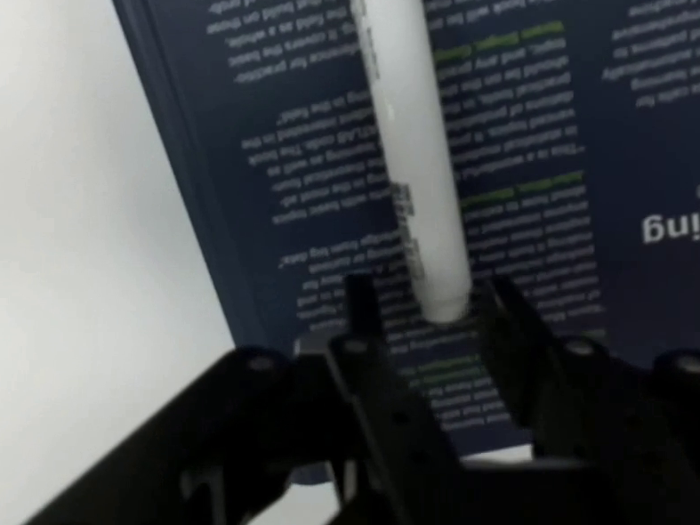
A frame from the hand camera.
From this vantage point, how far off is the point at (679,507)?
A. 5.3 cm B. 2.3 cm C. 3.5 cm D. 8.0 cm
D.

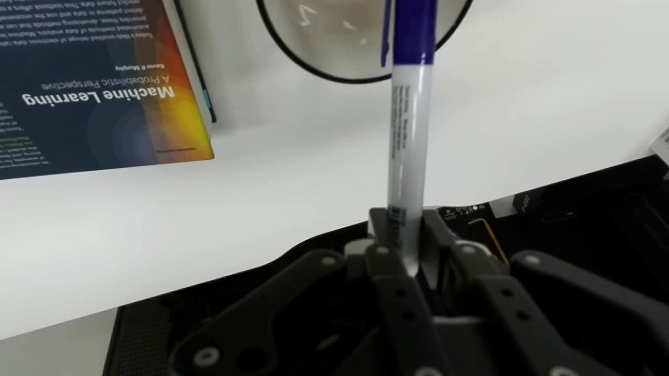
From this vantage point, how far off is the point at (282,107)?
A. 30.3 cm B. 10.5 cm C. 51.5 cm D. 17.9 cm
A.

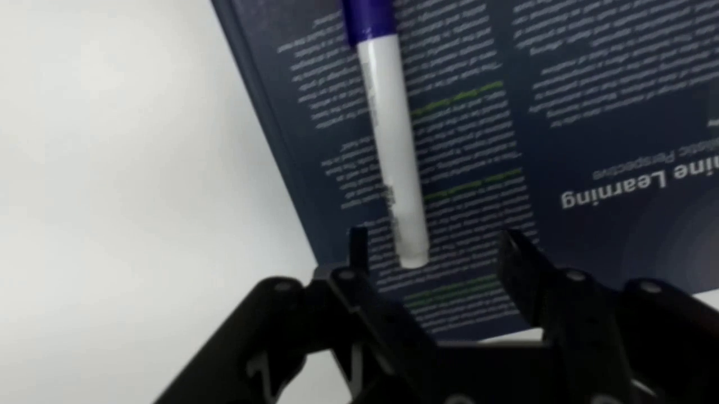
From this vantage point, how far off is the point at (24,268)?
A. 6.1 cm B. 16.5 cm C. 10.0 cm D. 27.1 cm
D.

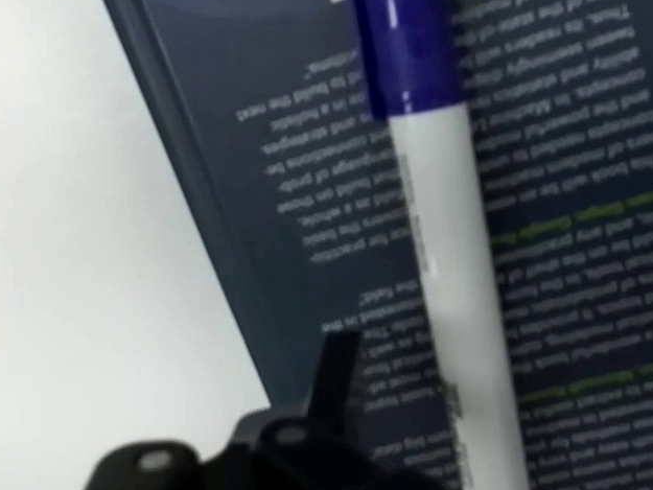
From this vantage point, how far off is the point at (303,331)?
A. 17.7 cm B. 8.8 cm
A.

